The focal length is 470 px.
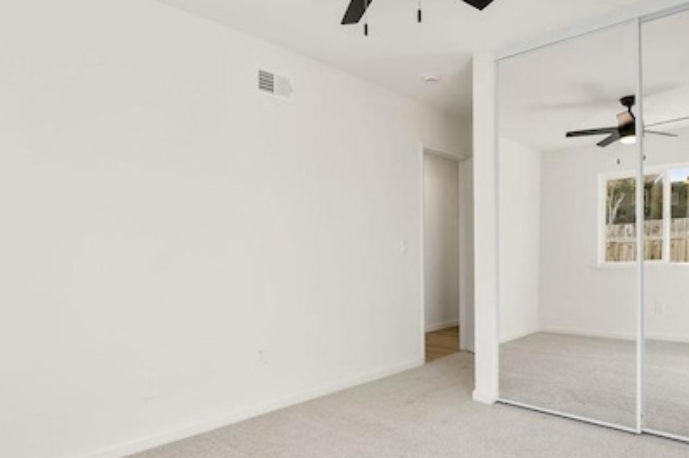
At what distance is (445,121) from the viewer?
4995 mm

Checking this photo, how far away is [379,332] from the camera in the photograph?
13.8 feet

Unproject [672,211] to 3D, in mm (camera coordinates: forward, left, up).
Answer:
(2743, -2116, 111)

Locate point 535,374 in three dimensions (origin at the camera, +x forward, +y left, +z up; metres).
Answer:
(3.51, -1.55, -1.17)

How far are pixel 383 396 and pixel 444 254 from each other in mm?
3763

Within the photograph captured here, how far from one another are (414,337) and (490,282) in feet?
4.52

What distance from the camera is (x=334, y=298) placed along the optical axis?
3.89 metres

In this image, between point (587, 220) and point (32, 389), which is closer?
point (32, 389)

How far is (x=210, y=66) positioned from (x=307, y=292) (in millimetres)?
1727

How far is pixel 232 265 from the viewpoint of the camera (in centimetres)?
331

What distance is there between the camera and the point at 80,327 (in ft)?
8.88

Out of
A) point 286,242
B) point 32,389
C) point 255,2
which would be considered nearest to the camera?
point 32,389

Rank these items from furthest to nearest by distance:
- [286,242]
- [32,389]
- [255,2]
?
[286,242] > [255,2] > [32,389]

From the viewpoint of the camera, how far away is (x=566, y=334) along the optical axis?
340 centimetres

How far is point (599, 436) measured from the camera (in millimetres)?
2618

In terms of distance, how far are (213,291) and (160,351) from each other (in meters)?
0.49

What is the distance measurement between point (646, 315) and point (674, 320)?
0.87ft

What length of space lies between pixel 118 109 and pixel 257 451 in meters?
2.11

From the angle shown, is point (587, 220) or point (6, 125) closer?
point (6, 125)

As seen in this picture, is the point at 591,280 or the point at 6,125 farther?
the point at 591,280

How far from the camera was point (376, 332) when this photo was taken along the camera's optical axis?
4.19 metres

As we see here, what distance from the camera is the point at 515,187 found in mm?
3504

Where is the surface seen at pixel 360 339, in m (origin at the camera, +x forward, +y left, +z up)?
(4.06, -0.17, -0.98)
